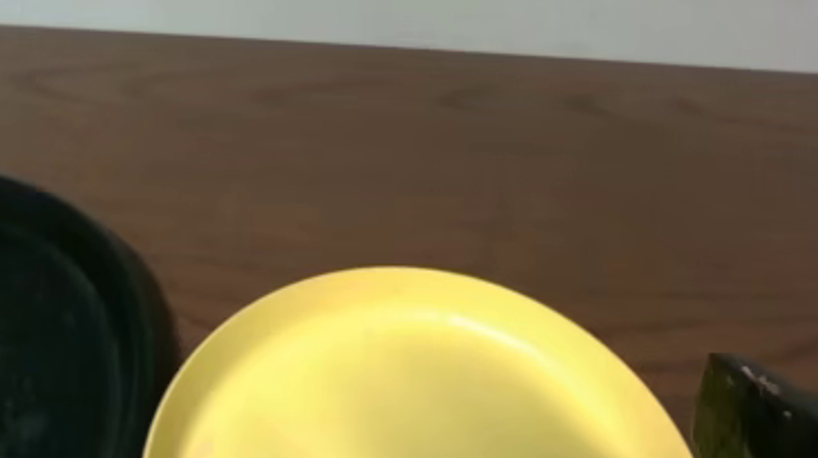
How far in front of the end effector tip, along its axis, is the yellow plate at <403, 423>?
Roughly 0.139 meters ahead of the tips.
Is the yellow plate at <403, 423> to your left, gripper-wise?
No
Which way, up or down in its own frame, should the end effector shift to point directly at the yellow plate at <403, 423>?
You'd move down.
